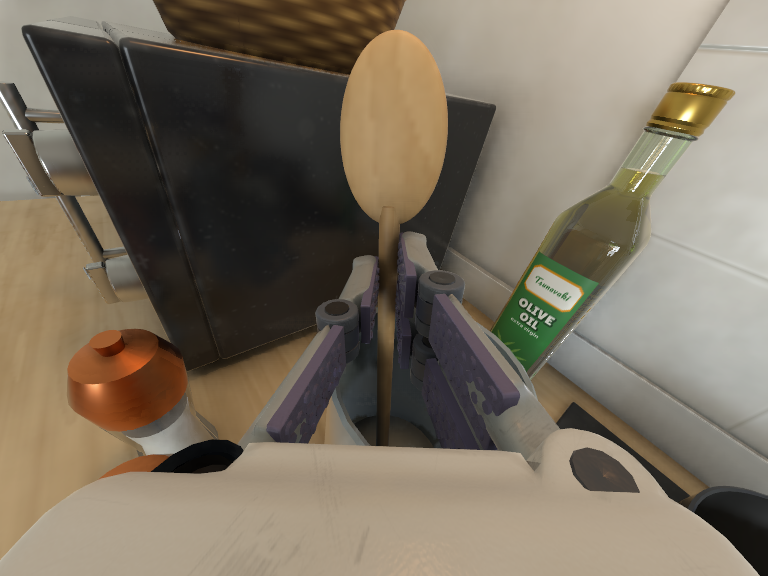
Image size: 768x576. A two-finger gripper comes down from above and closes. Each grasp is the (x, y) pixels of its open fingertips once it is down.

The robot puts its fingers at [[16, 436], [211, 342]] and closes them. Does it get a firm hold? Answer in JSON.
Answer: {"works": true}

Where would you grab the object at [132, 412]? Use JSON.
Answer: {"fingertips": [[44, 390], [208, 371]]}

